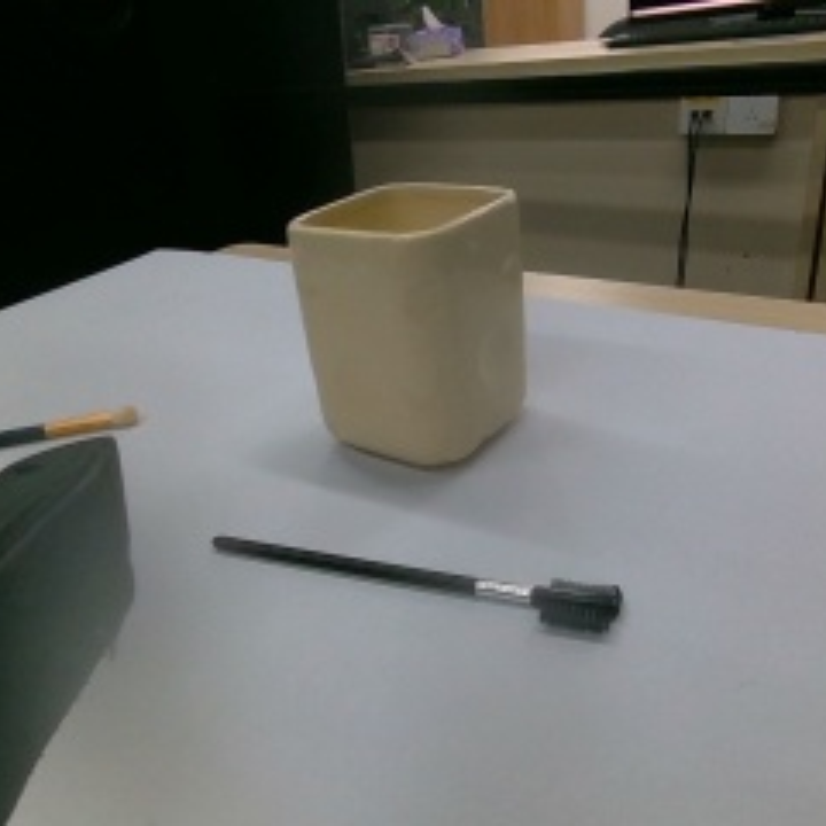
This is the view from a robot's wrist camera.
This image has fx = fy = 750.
How far back from the lens is the cream square cup? Reply in plain English.
Seen from the camera, the cream square cup lies at a depth of 29.8 centimetres.

What's the cream square cup's width? Reply in plain English.
The cream square cup has a width of 9.5 centimetres.

